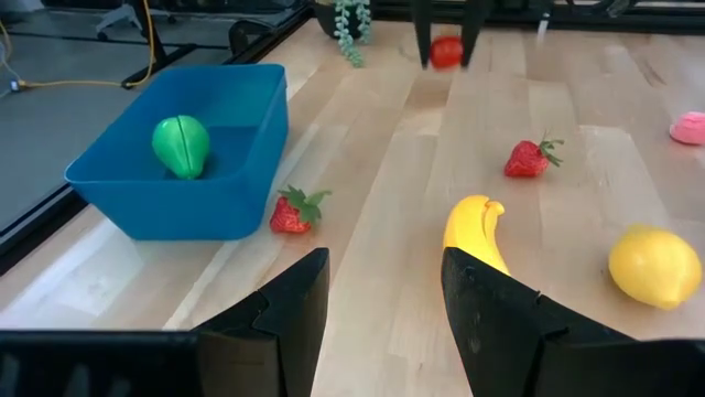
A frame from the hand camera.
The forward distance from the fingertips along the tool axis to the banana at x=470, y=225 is 120mm.
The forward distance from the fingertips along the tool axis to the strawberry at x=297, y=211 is 147mm.
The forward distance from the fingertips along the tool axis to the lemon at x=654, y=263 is 83mm.
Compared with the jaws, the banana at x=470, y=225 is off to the right.
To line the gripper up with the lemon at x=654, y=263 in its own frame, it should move 162mm right and 47mm down.
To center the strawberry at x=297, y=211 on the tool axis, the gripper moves 53mm left and 40mm down.
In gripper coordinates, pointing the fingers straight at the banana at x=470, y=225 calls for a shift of 65mm right and 40mm down.
